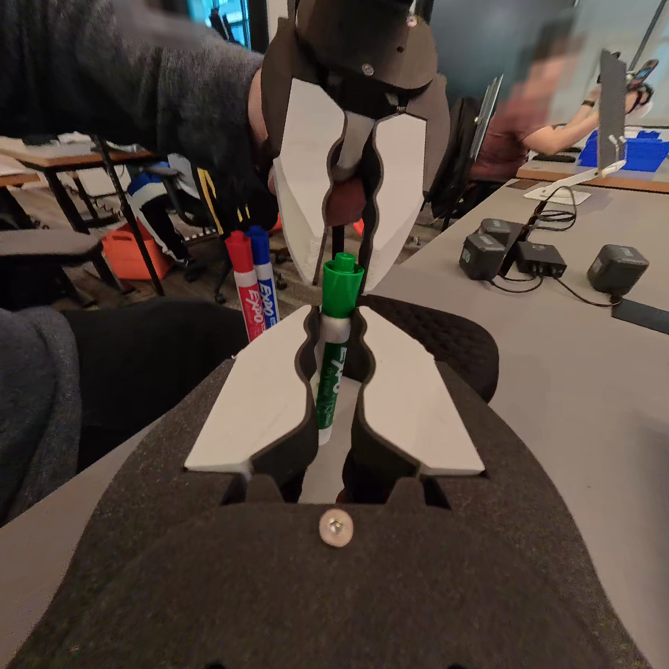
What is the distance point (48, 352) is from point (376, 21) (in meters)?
0.374

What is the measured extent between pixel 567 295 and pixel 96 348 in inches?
26.61

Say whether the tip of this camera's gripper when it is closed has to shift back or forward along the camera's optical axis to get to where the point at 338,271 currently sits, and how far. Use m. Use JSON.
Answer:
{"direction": "back", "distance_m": 0.019}

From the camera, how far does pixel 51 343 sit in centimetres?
29.1

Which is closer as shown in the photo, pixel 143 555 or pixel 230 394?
pixel 143 555

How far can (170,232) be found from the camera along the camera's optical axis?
1.708 metres

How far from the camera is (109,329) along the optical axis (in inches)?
13.25

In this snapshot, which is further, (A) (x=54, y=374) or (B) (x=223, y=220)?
(B) (x=223, y=220)

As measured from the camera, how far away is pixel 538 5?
2309 millimetres

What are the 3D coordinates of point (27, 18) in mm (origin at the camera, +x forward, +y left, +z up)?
(199, 218, 225)

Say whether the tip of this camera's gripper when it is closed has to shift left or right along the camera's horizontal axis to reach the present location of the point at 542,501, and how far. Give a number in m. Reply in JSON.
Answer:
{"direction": "right", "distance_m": 0.042}

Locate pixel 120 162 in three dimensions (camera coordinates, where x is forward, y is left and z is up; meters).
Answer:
(1.380, 1.051, 0.844)

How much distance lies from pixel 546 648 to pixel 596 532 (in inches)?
7.61

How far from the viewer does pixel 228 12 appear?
3280mm

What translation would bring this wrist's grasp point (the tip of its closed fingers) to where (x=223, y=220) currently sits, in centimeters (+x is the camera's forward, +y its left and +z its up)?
(128.6, 56.7, 57.0)

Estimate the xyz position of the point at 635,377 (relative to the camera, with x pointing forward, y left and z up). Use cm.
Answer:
(26.1, -28.0, -4.0)

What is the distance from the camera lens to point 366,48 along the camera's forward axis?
134 millimetres

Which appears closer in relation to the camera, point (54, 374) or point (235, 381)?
point (235, 381)

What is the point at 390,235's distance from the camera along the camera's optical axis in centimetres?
12.8

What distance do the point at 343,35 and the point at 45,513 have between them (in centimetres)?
30.8

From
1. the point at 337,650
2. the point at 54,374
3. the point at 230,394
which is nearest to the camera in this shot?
the point at 337,650

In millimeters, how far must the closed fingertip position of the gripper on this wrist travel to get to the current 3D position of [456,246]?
595

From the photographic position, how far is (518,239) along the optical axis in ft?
2.197

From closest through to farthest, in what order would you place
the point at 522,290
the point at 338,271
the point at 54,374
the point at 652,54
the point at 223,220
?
the point at 338,271
the point at 54,374
the point at 522,290
the point at 223,220
the point at 652,54

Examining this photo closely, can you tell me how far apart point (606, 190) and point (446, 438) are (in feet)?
5.093

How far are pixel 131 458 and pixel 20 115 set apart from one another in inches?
13.72

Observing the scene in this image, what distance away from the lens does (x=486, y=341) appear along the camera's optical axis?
273mm
